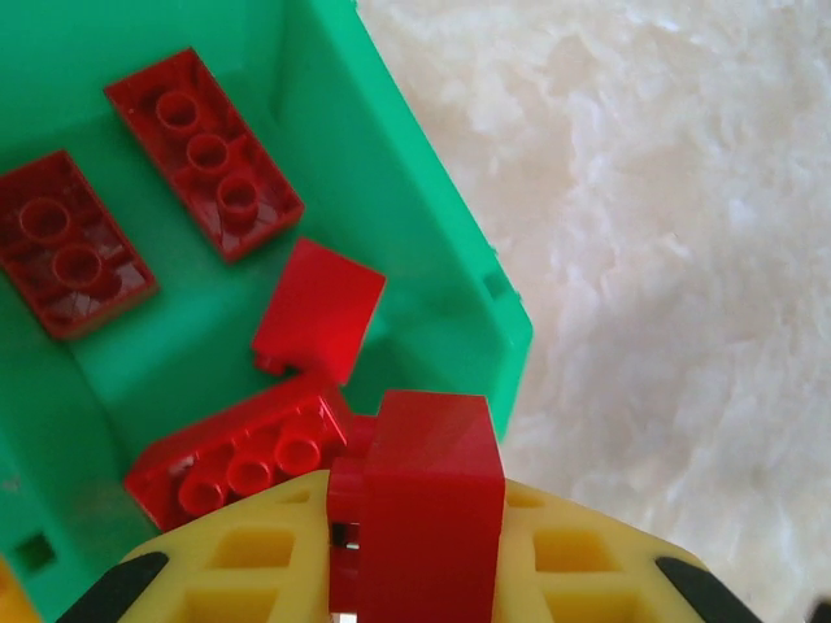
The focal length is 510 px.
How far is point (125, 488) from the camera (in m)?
0.147
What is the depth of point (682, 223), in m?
0.259
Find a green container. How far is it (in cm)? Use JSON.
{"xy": [299, 65], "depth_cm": 15.1}
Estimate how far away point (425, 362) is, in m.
0.185
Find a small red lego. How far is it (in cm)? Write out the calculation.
Position in the image: (325, 301)
Edge pixels: (297, 367), (345, 258)
Span in pixels = √((345 − 297)² + (367 − 258)²) = 119 px
Physical span ≈ 3.9 cm
Depth = focal length × physical span ÷ span in pixels = 510 × 3.9 ÷ 119 = 16.7 cm
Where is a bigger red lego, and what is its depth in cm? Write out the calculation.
Position in the image: (417, 489)
Edge pixels: (327, 506), (503, 506)
Span in pixels = 503 − 327 = 176 px
Physical span ≈ 2.5 cm
Depth = focal length × physical span ÷ span in pixels = 510 × 2.5 ÷ 176 = 7.2 cm
